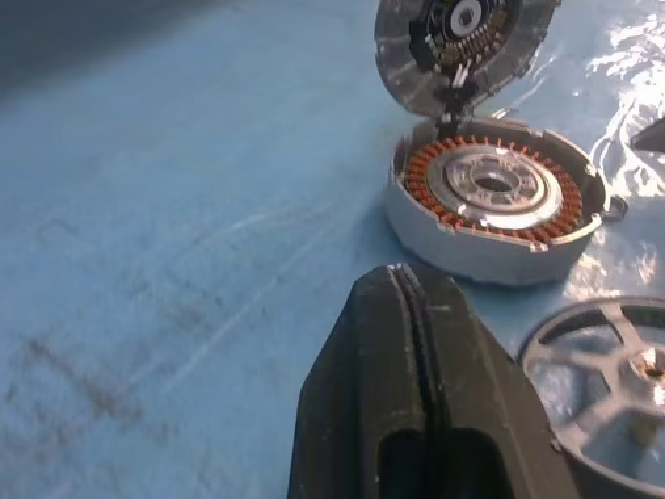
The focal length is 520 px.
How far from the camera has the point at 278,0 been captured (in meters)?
0.43

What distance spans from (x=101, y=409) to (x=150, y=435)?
0.02m

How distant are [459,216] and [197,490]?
0.449 feet

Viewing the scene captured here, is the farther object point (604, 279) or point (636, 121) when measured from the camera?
point (636, 121)

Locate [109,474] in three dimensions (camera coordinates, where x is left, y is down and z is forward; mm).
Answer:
(70, 71, 163)

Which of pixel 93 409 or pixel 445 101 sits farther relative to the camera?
pixel 445 101

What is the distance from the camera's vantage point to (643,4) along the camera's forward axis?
0.42m

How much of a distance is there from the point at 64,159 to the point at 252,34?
0.570 feet

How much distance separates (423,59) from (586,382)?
0.479ft

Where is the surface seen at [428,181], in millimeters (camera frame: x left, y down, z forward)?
(-41, -29, 222)

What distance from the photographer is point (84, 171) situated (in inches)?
10.63

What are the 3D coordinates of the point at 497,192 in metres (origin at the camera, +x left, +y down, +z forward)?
(-0.070, -0.024, 0.220)

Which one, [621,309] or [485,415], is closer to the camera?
[485,415]

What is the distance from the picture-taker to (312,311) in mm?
208

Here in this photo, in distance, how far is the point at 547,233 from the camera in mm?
204

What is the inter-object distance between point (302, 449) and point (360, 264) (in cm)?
16.6

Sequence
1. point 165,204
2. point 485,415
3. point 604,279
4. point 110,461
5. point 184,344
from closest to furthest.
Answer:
point 485,415
point 110,461
point 184,344
point 604,279
point 165,204

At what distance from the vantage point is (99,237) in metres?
0.24

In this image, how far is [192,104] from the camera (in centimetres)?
31.5

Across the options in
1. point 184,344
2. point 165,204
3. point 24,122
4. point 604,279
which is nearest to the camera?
point 184,344

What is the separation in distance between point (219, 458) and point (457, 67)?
0.611ft

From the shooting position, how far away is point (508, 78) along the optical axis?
24.1 cm

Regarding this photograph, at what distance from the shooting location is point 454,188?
0.22 meters
